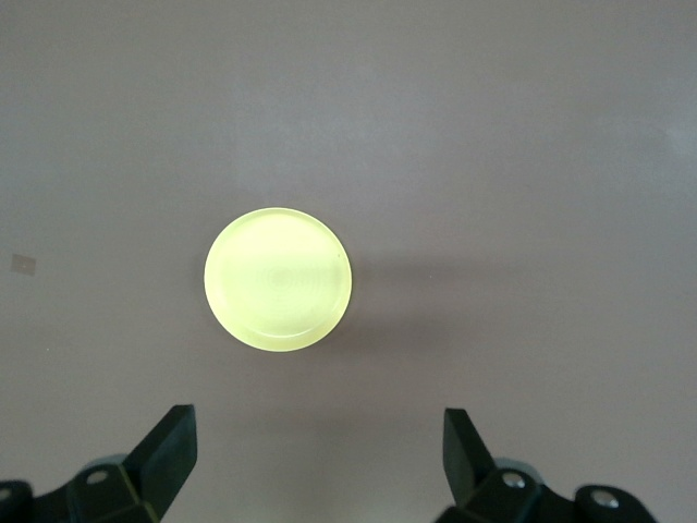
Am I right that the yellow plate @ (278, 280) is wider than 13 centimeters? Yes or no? Yes
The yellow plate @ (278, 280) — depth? 54.7 centimeters
